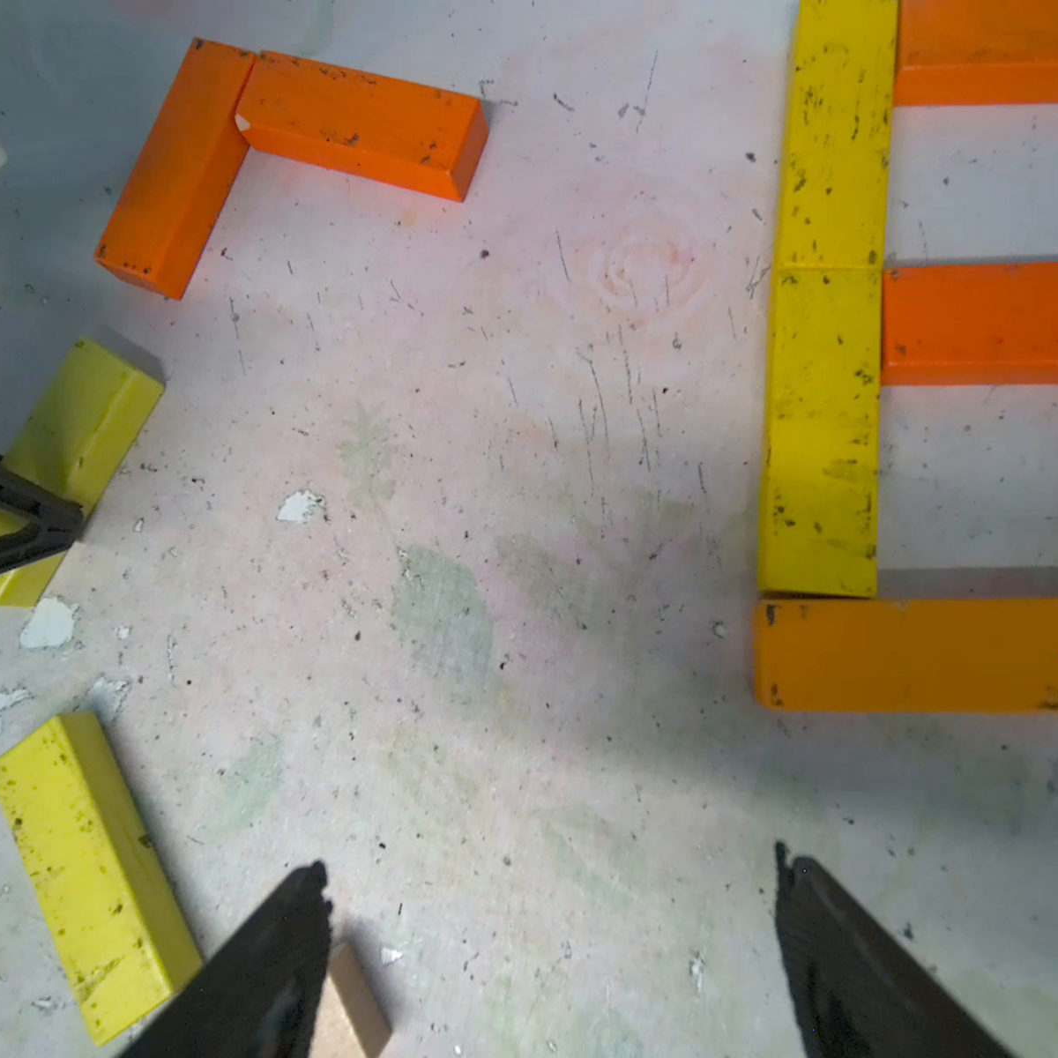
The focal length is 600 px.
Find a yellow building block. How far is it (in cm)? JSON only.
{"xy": [827, 306], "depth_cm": 17.6}
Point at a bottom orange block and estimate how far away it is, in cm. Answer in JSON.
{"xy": [845, 655], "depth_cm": 16.1}
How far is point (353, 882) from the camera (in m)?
0.185
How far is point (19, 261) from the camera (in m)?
0.244
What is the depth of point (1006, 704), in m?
0.154
